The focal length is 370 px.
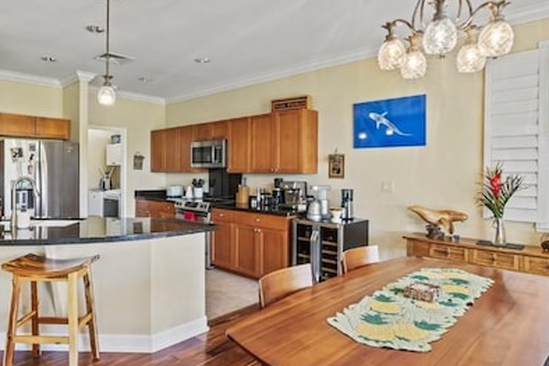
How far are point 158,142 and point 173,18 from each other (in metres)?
3.40

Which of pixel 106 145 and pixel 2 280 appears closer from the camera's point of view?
pixel 2 280

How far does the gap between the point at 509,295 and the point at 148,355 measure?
87.0 inches

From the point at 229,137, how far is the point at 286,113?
40.0 inches

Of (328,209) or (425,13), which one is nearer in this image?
(425,13)

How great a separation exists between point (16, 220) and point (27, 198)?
199 cm

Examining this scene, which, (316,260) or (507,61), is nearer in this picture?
(507,61)

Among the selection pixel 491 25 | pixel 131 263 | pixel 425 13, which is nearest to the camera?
pixel 491 25

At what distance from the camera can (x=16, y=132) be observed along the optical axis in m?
4.45

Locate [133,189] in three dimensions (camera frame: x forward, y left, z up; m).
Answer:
(6.11, 2.44, -0.11)

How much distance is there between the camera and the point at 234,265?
188 inches

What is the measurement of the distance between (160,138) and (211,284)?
2.96 metres

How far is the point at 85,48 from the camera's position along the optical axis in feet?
12.2

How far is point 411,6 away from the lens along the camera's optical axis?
10.1 feet

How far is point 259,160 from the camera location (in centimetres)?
486

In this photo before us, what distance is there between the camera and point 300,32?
3556 millimetres

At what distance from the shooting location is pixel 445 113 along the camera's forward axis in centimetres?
368

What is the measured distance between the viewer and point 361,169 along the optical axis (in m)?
4.26

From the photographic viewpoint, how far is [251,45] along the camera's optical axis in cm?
386

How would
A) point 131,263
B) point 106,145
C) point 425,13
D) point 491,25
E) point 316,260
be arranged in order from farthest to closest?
point 106,145 > point 316,260 > point 425,13 > point 131,263 > point 491,25

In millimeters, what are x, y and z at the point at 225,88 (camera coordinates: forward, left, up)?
(5520, 777, 1437)

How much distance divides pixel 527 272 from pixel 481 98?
4.80 feet

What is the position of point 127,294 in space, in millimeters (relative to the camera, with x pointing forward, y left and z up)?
(2652, 1095, -819)
